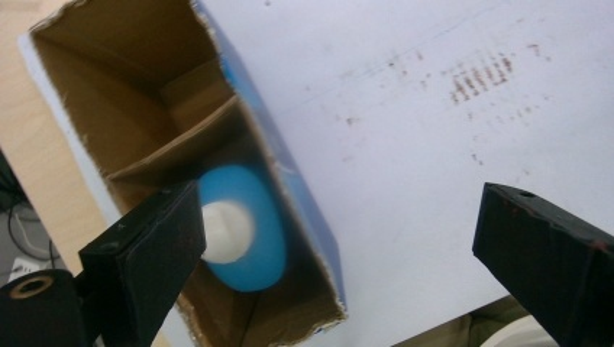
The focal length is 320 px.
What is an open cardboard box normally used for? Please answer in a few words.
Storing or carrying items
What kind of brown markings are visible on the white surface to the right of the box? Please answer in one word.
Smudges
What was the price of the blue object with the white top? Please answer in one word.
Unknown
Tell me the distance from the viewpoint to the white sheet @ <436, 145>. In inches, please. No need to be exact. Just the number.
14
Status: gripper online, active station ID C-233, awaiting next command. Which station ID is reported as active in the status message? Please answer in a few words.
Station C-233
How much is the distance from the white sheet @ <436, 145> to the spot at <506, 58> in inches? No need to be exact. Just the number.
5
